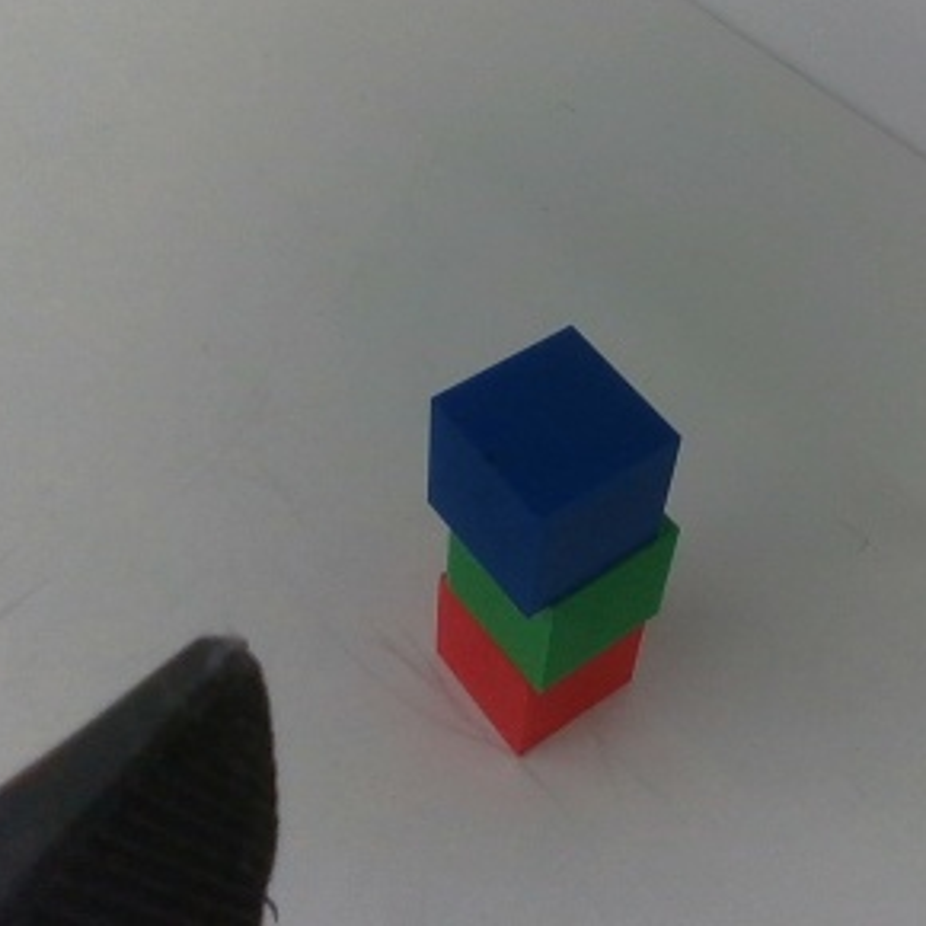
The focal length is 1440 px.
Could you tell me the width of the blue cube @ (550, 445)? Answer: 6.6 cm wide.
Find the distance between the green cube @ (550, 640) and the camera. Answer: Approximately 42.2 cm.
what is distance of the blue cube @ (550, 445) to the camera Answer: Depth: 39.3 cm.
